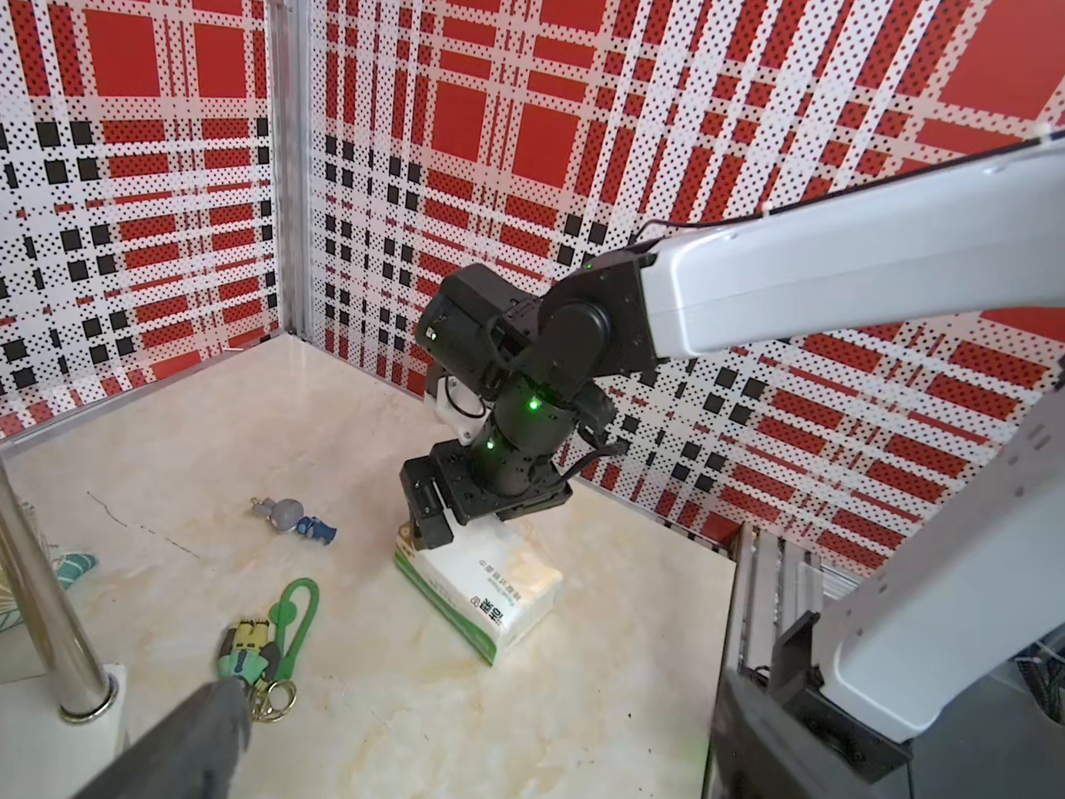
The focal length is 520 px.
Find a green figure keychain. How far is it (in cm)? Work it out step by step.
Pixel: (286, 613)
Endpoints: (266, 722), (301, 578)
Size in pixels = sqrt((301 - 266)^2 + (722 - 578)^2) = 148 px
Actual size: about 11.6 cm
Depth = focal length * actual size / size in pixels = 520 * 11.6 / 148 = 40.8 cm
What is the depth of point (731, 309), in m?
0.261
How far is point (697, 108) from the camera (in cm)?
50.3
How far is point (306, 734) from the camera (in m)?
0.382
